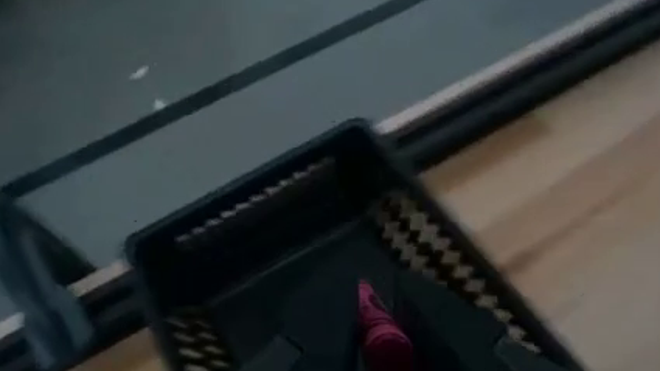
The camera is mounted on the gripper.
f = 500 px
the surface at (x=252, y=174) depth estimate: 0.204 meters.
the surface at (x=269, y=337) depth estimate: 0.218 meters.
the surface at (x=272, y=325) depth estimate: 0.221 meters.
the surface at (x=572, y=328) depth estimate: 0.206 meters.
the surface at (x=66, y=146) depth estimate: 1.482 meters.
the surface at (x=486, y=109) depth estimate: 0.257 meters.
